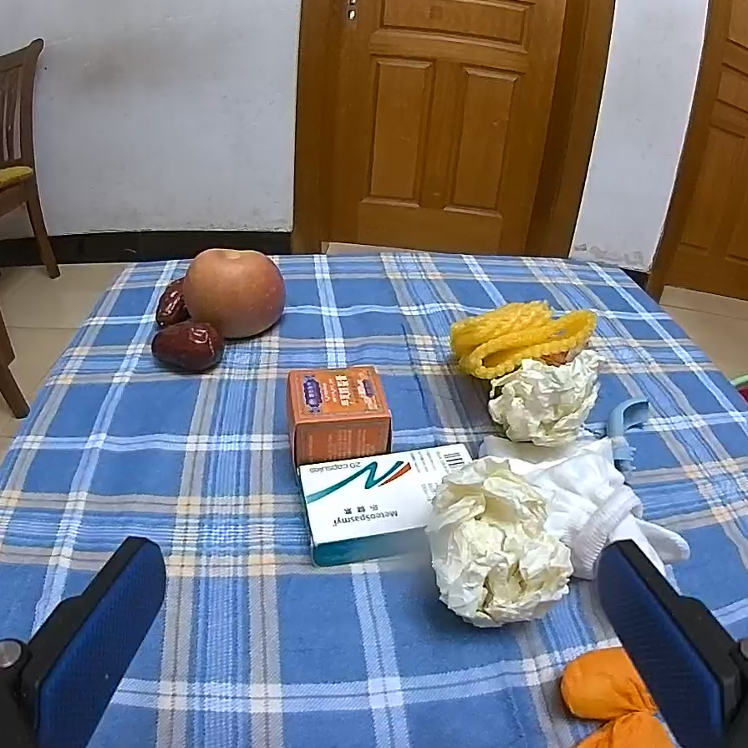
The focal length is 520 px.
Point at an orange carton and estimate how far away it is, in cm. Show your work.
Pixel: (338, 409)
Edge pixels: (287, 418), (390, 412)
Size in the image = sqrt((390 - 287)^2 + (418 - 412)^2) = 103 px
Actual size ≈ 5.0 cm
Distance from the camera = focal length * actual size / size in the image = 520 * 5.0 / 103 = 25.2 cm
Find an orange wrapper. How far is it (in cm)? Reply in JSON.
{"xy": [616, 726], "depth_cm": 15.8}
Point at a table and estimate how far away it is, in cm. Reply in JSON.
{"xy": [241, 684], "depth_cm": 17.8}
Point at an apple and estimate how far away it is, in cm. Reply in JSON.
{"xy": [234, 292], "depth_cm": 34.3}
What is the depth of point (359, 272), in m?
0.477
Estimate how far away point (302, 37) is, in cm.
129.8
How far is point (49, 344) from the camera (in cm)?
132.3
